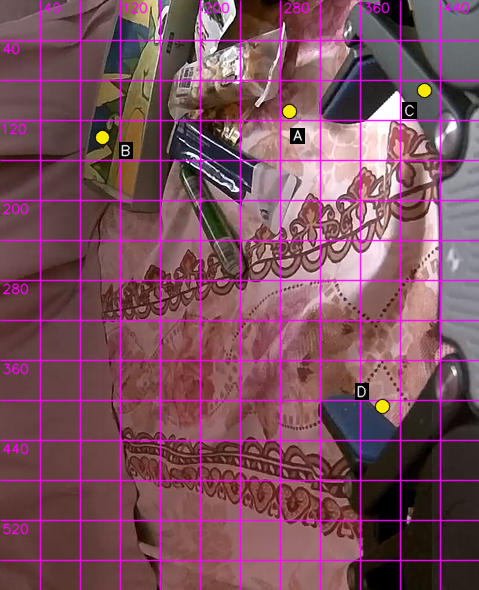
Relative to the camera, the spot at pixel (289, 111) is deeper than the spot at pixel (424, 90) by 22.5 cm.
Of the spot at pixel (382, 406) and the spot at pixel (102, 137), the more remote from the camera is the spot at pixel (102, 137).
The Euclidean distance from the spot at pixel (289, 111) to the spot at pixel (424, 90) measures 24.5 cm.
